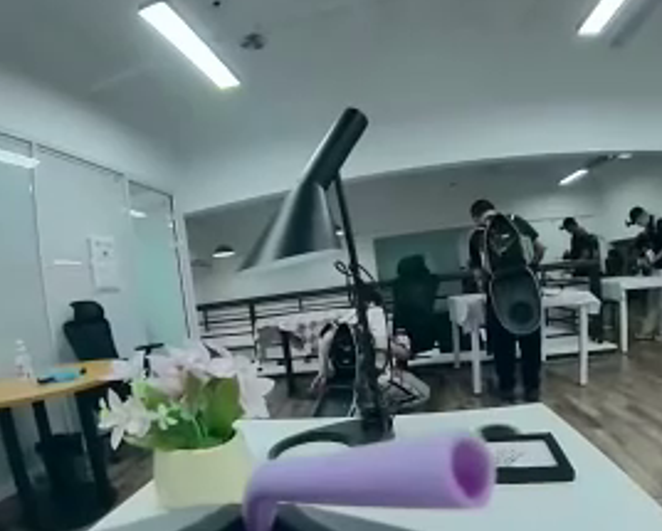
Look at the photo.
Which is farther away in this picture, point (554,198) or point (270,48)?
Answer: Point (554,198).
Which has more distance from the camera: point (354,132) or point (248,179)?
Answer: Point (248,179).
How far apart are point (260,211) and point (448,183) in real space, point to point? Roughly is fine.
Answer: 286 cm.
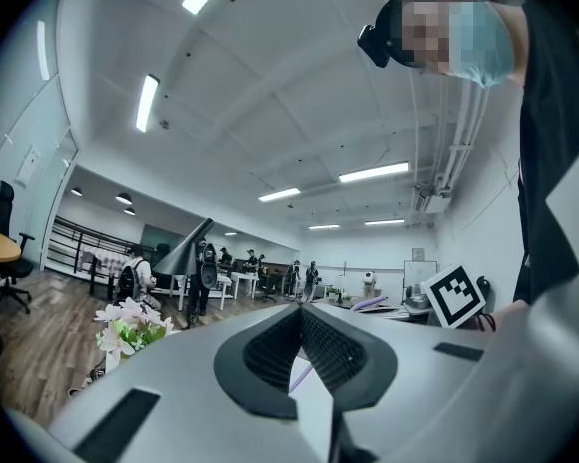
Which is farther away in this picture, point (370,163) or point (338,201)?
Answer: Point (338,201).
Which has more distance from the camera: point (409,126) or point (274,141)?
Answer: Point (274,141).
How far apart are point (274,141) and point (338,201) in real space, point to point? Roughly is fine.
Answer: 267 cm.
